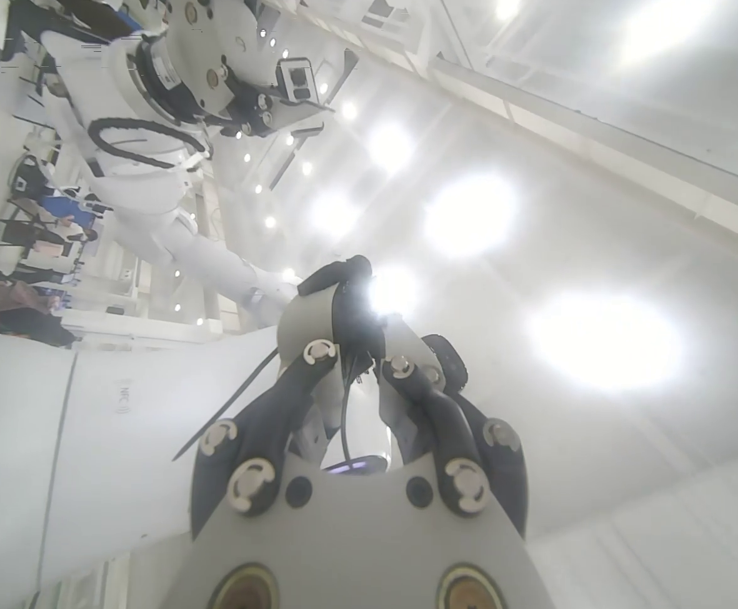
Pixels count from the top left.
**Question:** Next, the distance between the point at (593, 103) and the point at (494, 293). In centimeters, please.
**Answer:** 295.8 cm.

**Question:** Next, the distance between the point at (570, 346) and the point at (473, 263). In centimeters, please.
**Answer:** 189.6 cm.

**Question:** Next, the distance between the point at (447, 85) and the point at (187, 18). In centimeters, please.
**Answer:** 610.1 cm.

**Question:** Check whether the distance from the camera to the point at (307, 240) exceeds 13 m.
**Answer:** No.

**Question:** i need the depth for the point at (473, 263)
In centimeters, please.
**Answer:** 474.8 cm.

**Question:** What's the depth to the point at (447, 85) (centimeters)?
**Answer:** 479.2 cm.

